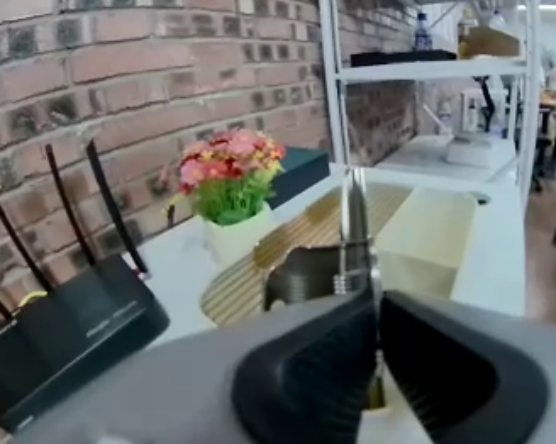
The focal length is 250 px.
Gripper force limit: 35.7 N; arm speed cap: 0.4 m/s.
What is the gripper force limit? 35.7 N
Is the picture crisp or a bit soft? The picture is a bit soft and blurry, with little fine detail.
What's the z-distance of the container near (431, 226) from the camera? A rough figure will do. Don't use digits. One hundred seventy-eight millimetres
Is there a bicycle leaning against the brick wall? No, there is no bicycle leaning against the brick wall.
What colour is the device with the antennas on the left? The device with the antennas is black.
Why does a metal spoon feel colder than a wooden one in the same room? Metal conducts heat away from your hand faster than wood does.
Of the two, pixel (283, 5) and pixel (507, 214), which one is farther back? Pixel (283, 5)
